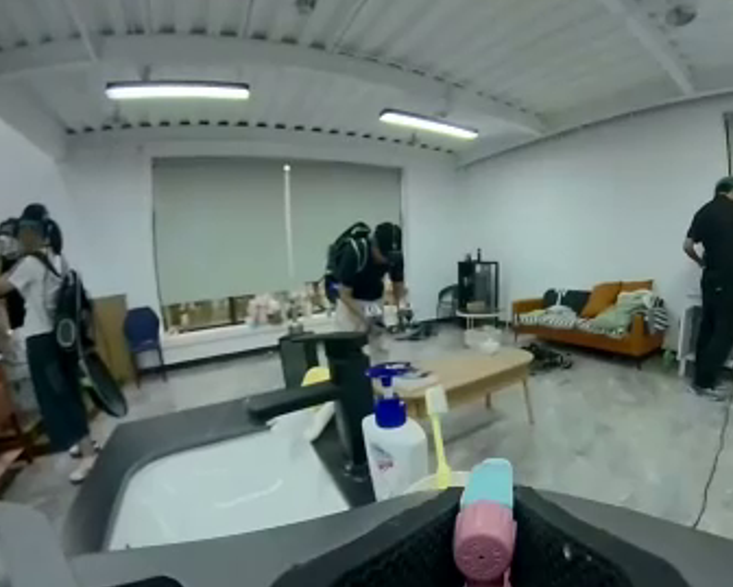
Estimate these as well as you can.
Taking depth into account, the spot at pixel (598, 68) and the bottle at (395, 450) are 359 centimeters apart.
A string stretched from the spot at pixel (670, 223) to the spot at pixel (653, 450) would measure 244 centimeters.
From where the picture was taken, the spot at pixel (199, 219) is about 426 centimeters away.
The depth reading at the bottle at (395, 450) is 26 centimeters.
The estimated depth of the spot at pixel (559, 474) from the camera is 121 centimeters.
